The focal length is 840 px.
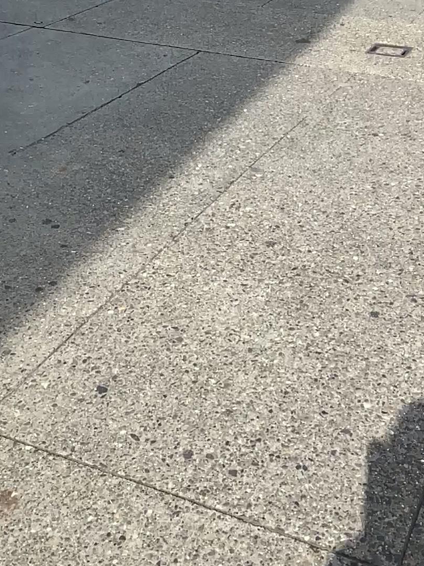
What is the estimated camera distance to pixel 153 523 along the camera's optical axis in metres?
1.93

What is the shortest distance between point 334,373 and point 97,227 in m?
1.19

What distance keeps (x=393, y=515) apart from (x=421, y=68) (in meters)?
3.43

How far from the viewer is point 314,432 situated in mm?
2186

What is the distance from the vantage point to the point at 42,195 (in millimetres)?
3389

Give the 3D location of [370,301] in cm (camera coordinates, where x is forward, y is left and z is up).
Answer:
(270, -51, -6)

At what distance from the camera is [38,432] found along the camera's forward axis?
7.21 feet

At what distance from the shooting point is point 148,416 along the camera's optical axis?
2.25 meters

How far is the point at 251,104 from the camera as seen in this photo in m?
4.28

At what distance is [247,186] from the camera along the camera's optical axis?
344 cm

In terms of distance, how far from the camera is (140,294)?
275 centimetres

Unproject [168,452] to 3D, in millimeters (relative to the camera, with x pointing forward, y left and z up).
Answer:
(2131, 109, -425)

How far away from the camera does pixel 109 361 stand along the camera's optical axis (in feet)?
8.04

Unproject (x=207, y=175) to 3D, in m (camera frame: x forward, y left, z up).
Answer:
(3.54, 0.02, 0.45)
